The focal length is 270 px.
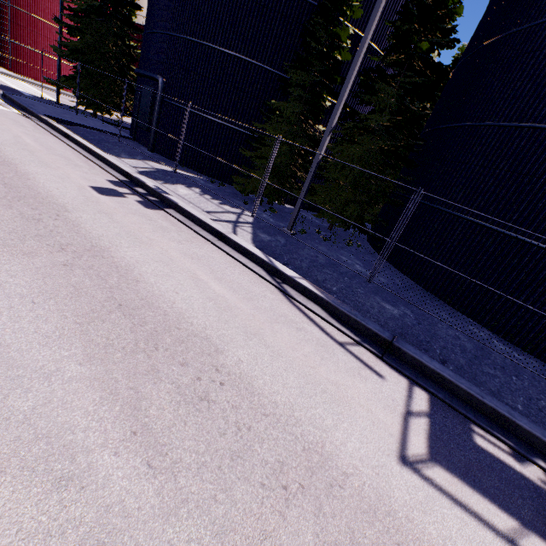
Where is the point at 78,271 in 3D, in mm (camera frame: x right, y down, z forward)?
(-3108, -20, 4371)

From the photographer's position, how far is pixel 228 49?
13.6 metres

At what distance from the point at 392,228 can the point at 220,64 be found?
1199 cm

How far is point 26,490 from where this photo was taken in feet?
6.52

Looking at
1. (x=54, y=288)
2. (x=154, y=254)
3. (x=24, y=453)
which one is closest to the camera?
(x=24, y=453)

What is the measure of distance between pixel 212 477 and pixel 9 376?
2.17 metres

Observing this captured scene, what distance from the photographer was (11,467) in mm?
2062

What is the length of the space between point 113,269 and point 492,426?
6.97 m

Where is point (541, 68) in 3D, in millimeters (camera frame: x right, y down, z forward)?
(8369, -6373, 8516)

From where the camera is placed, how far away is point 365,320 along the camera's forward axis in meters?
5.89

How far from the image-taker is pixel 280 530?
2.32 m

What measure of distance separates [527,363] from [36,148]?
16199 mm

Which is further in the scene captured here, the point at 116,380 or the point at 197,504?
the point at 116,380

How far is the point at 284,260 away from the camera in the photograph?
848 centimetres

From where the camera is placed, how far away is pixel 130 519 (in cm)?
205

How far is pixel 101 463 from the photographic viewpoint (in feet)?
7.49

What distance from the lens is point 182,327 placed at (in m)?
4.10

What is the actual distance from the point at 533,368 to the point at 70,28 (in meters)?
28.4

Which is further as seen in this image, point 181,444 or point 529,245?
point 529,245

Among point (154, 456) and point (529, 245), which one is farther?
point (529, 245)

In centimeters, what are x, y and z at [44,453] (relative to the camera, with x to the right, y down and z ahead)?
(-185, 146, 221)

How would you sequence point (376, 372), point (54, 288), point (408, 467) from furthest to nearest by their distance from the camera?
point (376, 372) → point (54, 288) → point (408, 467)

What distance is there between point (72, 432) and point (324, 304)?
15.9ft
